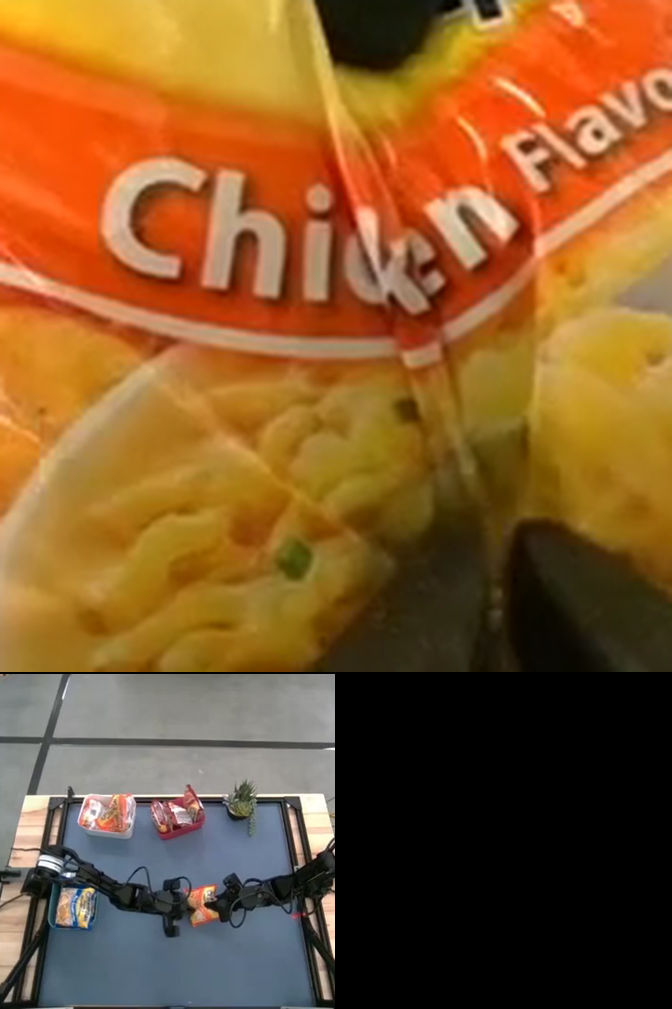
So how far away from us is the orange noodle packet located at (319, 323) in this picture?
a: 171 mm
b: 103 mm
Answer: b
If you measured straight from point (468, 645) to the orange noodle packet located at (319, 323) with a ruler, what would you get?
a: 61 mm
b: 196 mm
c: 34 mm
d: 110 mm
Answer: c
Which is the closer of the two, point (468, 645) or point (655, 77)?
a: point (468, 645)
b: point (655, 77)
Answer: a
200 mm — is point (33, 648) closer than that to the camera?
a: Yes
b: No
Answer: a
